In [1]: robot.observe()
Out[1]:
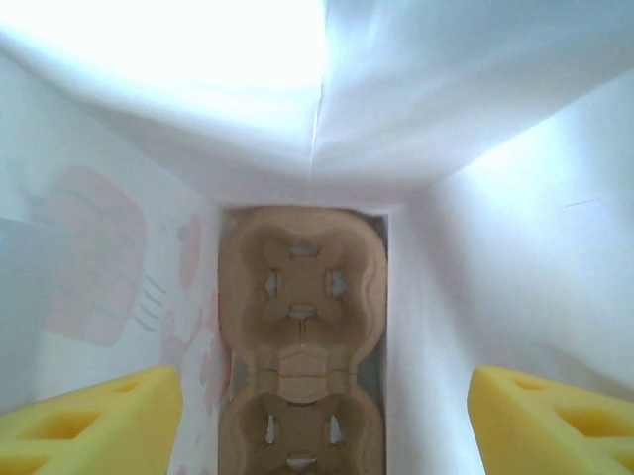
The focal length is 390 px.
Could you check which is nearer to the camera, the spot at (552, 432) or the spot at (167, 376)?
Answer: the spot at (552, 432)
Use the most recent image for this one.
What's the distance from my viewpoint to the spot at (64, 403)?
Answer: Maybe 7.2 centimetres.
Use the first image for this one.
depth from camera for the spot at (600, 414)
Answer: 6.9 centimetres.
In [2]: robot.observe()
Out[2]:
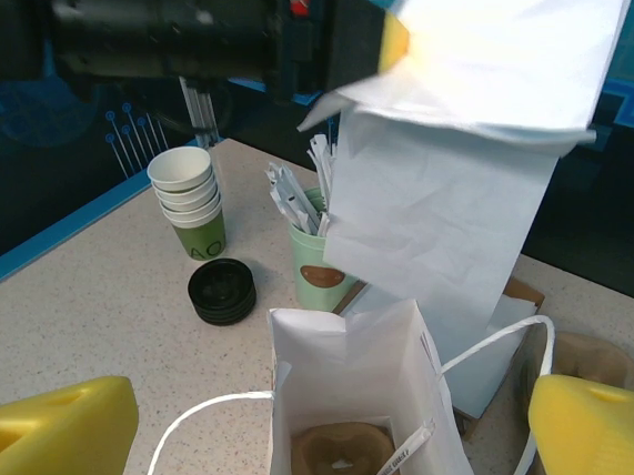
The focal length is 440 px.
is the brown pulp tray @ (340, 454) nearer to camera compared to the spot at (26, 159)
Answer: yes
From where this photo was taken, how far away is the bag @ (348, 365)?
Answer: Estimated at 35.6 centimetres.
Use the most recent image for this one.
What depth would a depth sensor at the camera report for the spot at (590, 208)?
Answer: 58.6 centimetres from the camera.
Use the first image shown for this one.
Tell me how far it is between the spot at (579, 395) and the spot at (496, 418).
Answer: I get 1.6 centimetres.
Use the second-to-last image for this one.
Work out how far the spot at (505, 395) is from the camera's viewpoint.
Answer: 7.6 centimetres, roughly.
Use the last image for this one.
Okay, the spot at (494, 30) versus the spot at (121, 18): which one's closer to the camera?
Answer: Should be the spot at (121, 18).
